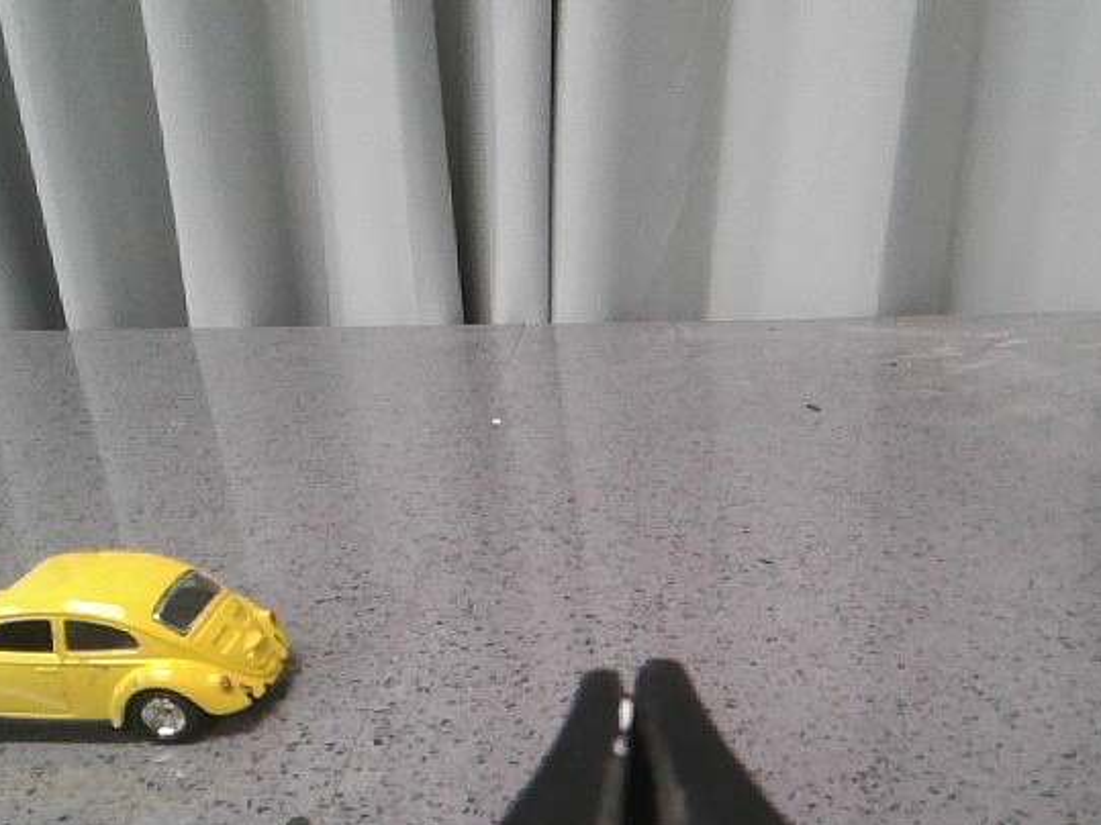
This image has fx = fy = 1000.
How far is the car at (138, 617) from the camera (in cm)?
28.1
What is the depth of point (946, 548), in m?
0.37
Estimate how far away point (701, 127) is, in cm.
65.2
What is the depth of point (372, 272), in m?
0.69
